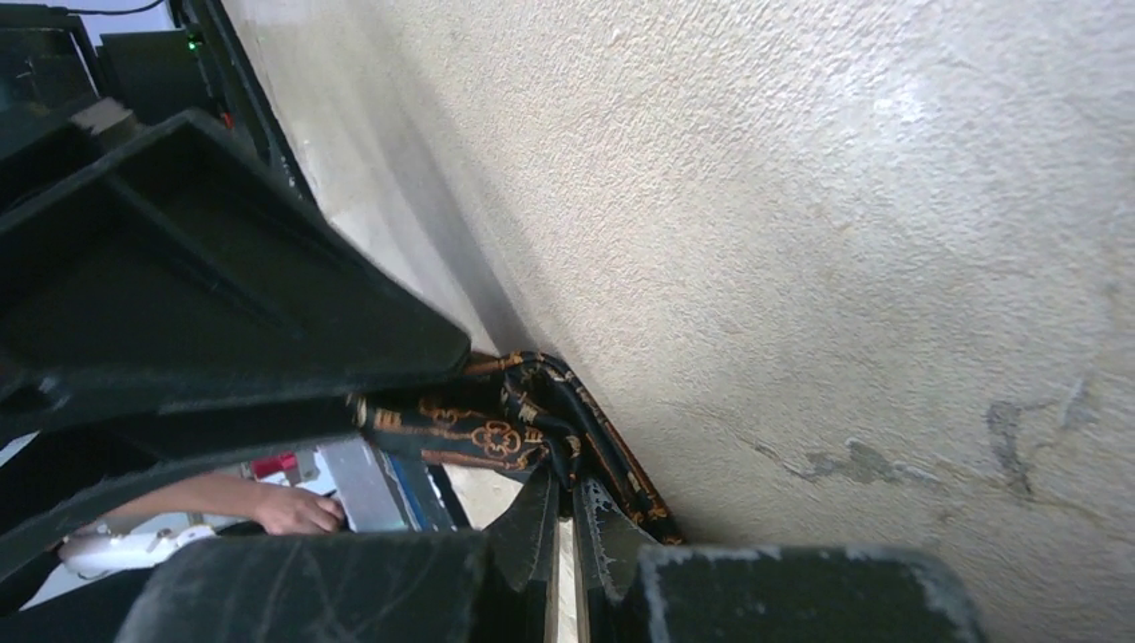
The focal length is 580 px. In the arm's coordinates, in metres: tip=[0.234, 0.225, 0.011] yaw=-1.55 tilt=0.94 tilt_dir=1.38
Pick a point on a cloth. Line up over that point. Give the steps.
Cloth: pixel (510, 418)
Where the gripper would land: (596, 456)
Offset right in the image ≈ -0.014 m
Offset up in the image ≈ 0.011 m
Image right, in the arm's axes = (cos(yaw), sin(yaw)) = (cos(-1.55), sin(-1.55)) = (0.021, -1.000)
Image up, in the arm's axes = (-sin(yaw), cos(yaw)) = (1.000, 0.021)
Move = offset right · image right + offset up · image up = -0.014 · (0.021, -1.000) + 0.011 · (1.000, 0.021) = (0.011, 0.014) m
New position = tip + move = (0.234, 0.225) + (0.011, 0.014) = (0.245, 0.239) m
Distance to move = √(0.011² + 0.014²) = 0.018 m
Lined up before moving (within 0.02 m)? 0.018 < 0.02, so yes
